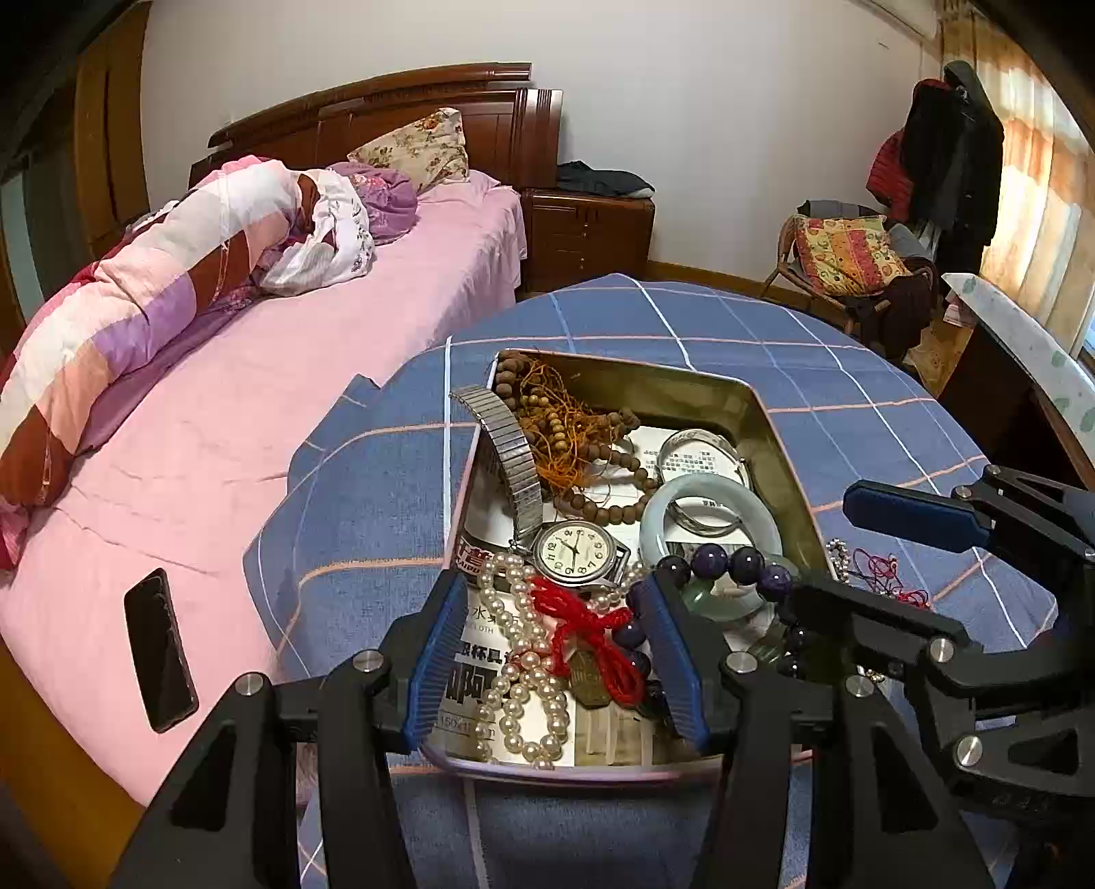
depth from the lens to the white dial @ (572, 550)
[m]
It's roughly 0.179 meters from the lens.
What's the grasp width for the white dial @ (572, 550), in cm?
Around 3.5 centimeters across.
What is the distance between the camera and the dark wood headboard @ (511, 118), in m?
Its depth is about 1.269 meters.
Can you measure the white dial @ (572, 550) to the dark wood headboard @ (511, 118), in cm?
It comes to 184.6 centimeters.
